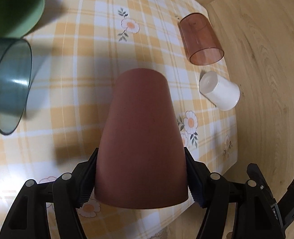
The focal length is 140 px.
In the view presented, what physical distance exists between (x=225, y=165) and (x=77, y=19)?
0.415 metres

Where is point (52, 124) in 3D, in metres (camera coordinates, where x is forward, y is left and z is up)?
(0.105, 0.086, -0.006)

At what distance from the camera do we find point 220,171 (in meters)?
0.281

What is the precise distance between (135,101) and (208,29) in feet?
0.719

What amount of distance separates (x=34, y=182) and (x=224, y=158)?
1.173ft

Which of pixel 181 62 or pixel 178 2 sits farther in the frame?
pixel 178 2

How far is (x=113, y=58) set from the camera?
146 mm

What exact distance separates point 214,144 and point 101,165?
0.251 meters

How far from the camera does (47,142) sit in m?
0.100

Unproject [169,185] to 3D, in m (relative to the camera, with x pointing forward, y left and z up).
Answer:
(0.074, -0.013, -0.039)

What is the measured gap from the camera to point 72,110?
11.7cm

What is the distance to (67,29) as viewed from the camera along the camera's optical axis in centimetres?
11.4

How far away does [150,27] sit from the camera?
188mm

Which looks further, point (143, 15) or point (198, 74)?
point (198, 74)

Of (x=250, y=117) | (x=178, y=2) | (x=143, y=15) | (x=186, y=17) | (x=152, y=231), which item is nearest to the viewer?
(x=152, y=231)

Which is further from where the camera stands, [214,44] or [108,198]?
[214,44]

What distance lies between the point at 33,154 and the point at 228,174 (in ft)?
1.713

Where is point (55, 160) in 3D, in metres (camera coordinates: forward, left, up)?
(0.103, 0.084, -0.039)

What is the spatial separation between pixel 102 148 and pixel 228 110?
1.163 ft

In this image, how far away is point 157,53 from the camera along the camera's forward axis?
0.189 metres

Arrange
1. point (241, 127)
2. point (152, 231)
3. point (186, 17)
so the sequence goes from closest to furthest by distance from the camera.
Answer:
point (152, 231)
point (186, 17)
point (241, 127)

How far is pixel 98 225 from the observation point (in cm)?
11.6

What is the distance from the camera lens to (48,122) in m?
0.102
